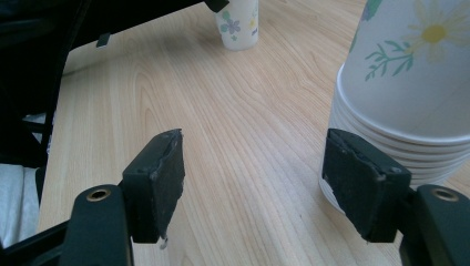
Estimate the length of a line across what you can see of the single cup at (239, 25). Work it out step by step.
Physical size ≈ 5.7 cm
Endpoints: (217, 25), (258, 25)
Size in pixels = 258 - 217 = 41 px
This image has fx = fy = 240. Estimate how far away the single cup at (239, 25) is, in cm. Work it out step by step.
Distance = focal length * physical size / size in pixels = 240 * 5.7 / 41 = 33.4 cm
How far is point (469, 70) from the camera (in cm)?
7.9
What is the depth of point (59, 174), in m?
0.261
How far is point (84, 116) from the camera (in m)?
0.317
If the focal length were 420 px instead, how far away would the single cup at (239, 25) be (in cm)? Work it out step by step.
Distance = focal length * physical size / size in pixels = 420 * 5.7 / 41 = 58.4 cm
